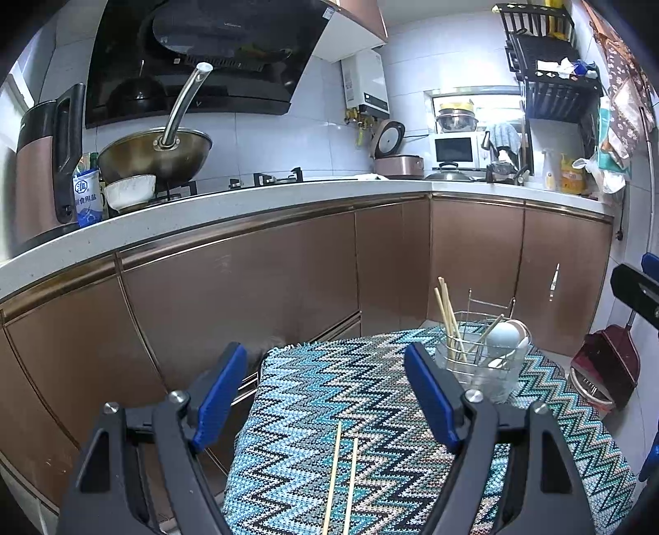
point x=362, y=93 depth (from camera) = 1.222 metres.
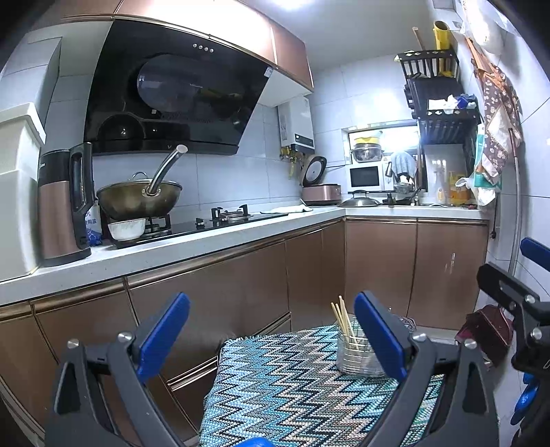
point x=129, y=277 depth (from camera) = 0.382 metres.
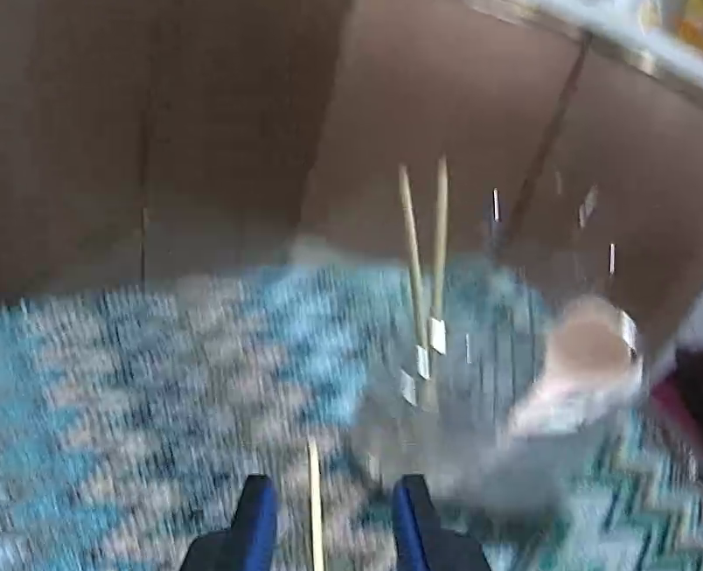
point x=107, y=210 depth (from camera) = 0.529 metres.
